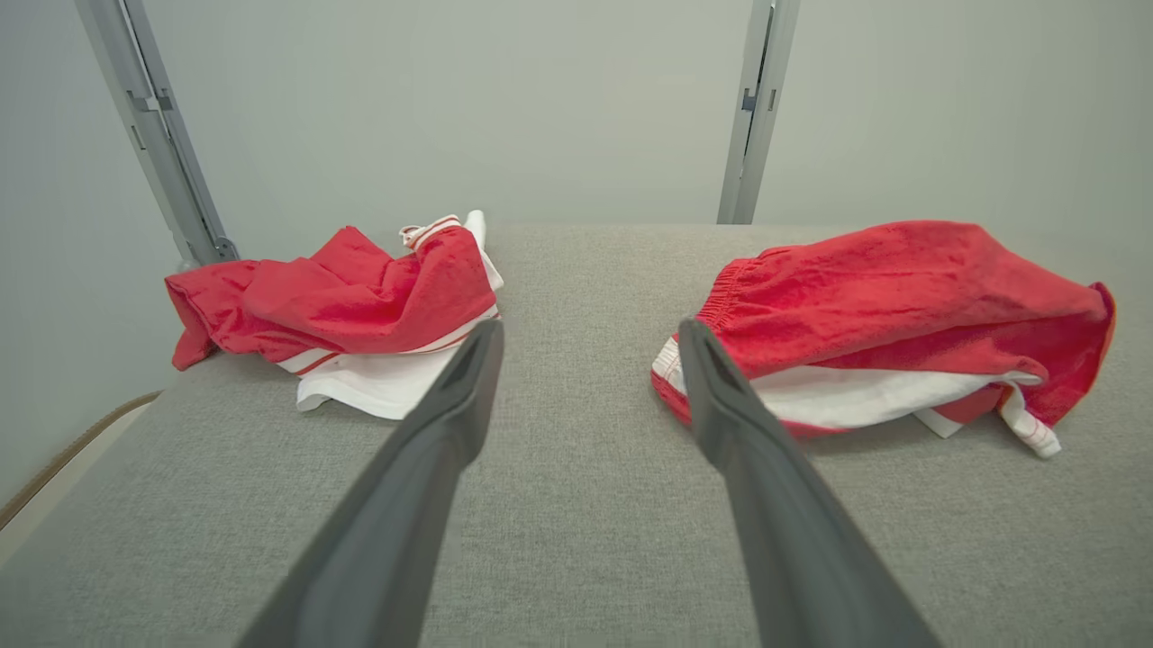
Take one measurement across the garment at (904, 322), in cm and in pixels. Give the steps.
Real size ~ 10.7 cm
Edges: (896, 417), (914, 221)
Size in the image = sqrt((914 - 896)**2 + (417 - 221)**2) = 197 px
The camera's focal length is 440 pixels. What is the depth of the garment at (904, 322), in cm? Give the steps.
Distance = focal length * real size / size in the image = 440 * 10.7 / 197 = 23.9 cm
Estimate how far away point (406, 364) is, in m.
0.300
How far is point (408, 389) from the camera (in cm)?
28.3
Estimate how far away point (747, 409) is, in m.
0.077
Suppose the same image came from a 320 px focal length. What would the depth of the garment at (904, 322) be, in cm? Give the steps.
Distance = focal length * real size / size in the image = 320 * 10.7 / 197 = 17.4 cm
